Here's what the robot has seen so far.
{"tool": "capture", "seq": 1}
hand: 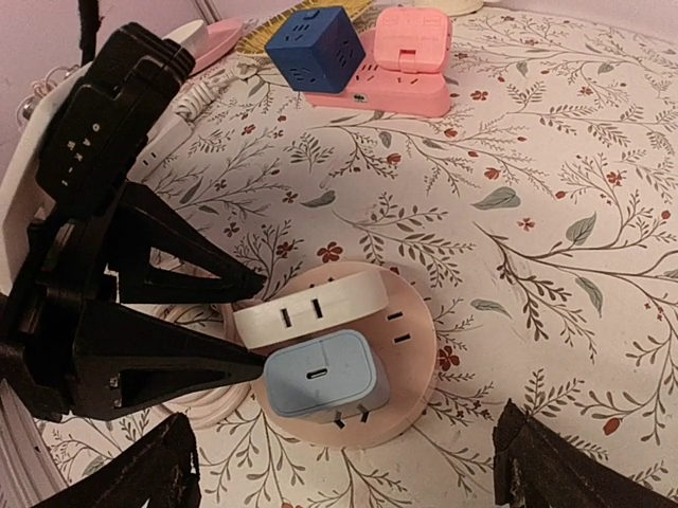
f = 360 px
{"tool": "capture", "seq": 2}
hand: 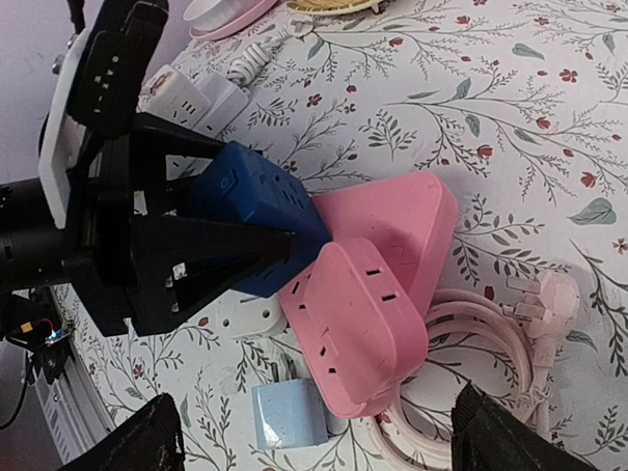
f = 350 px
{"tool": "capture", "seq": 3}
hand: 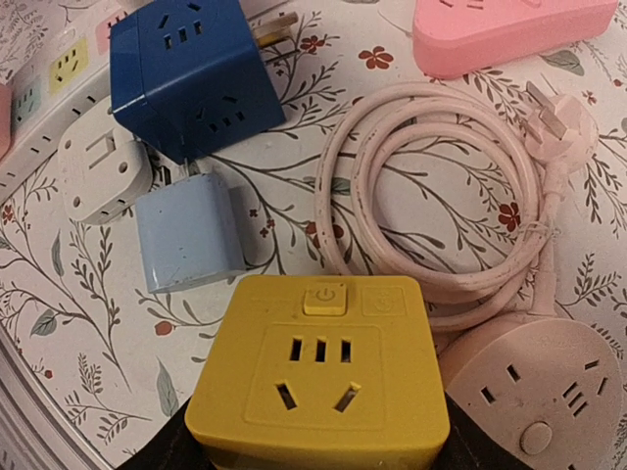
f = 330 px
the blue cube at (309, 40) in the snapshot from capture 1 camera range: 0.254 metres
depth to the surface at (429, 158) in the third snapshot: 0.146 metres
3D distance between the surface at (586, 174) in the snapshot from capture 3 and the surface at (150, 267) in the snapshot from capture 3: 0.217 metres
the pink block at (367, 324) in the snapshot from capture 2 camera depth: 0.129 metres
